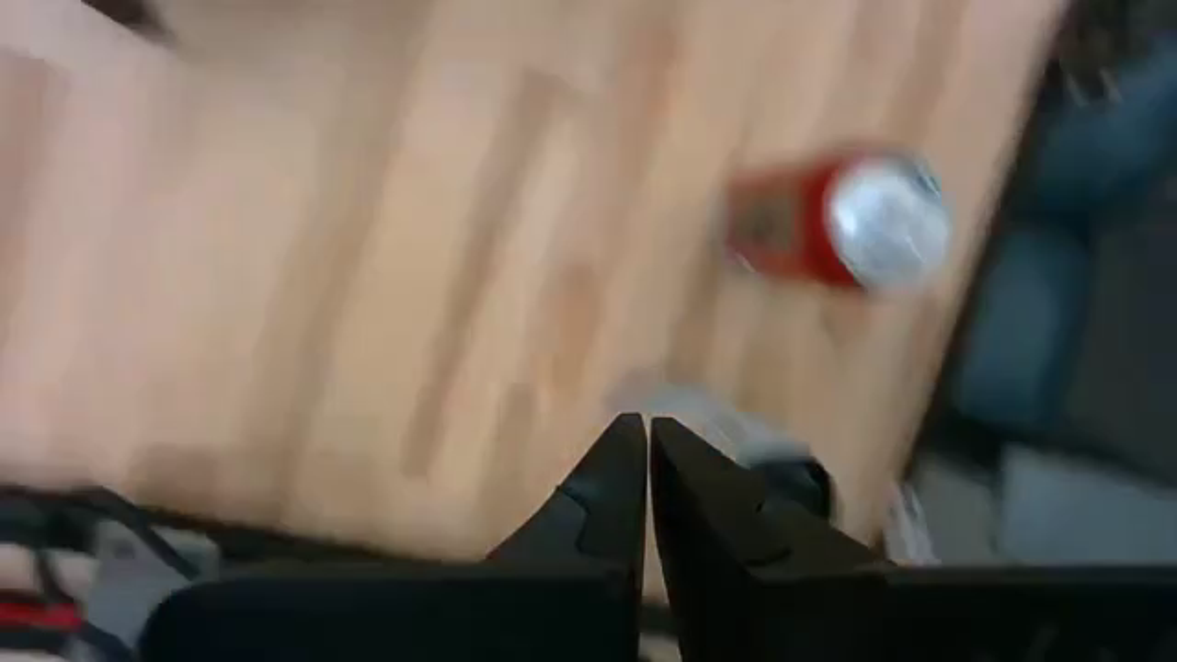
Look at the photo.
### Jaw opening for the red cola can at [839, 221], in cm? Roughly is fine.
5 cm.

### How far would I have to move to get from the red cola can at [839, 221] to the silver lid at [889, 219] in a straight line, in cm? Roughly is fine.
2 cm.

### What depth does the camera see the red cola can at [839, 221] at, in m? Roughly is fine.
0.24 m.

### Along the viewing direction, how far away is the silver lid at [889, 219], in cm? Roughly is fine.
24 cm.

